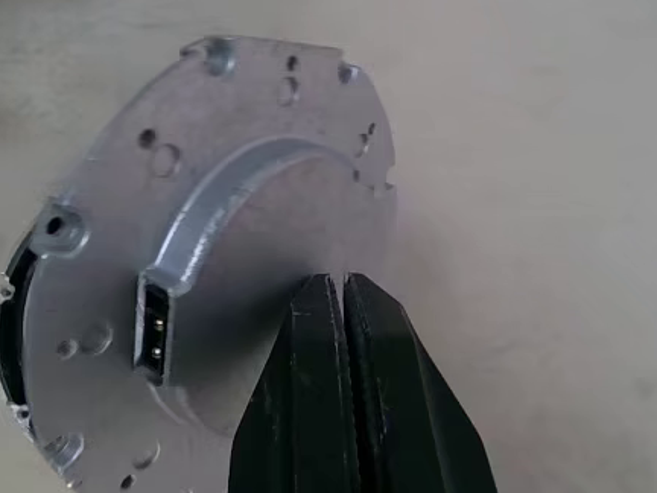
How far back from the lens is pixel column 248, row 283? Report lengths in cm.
9.2 cm.
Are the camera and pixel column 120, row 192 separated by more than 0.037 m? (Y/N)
Y.
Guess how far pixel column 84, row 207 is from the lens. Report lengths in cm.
7.3 cm.
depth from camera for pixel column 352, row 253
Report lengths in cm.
11.6 cm.
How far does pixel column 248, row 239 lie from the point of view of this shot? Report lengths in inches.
3.5 in.
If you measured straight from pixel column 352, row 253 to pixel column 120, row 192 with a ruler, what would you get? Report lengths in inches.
2.0 in.
